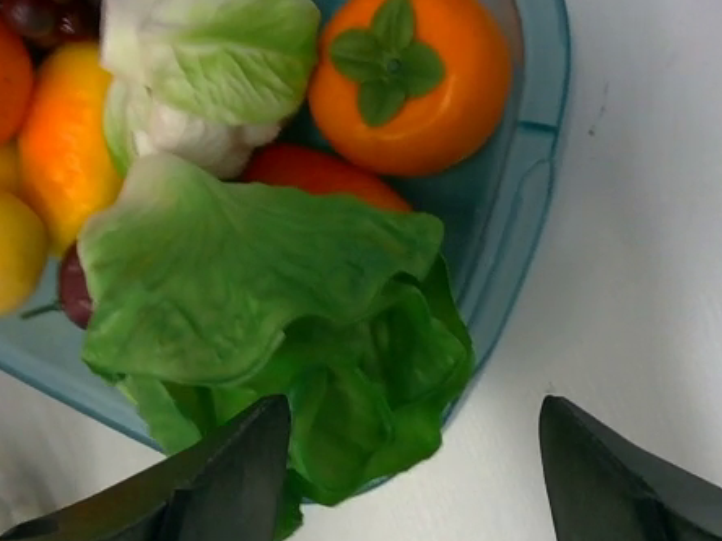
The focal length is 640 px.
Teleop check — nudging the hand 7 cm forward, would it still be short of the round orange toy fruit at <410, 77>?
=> yes
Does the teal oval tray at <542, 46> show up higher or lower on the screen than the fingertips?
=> In the photo, the teal oval tray at <542, 46> appears higher than the fingertips.
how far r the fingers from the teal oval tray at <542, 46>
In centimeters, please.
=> It measures 14.0 cm.
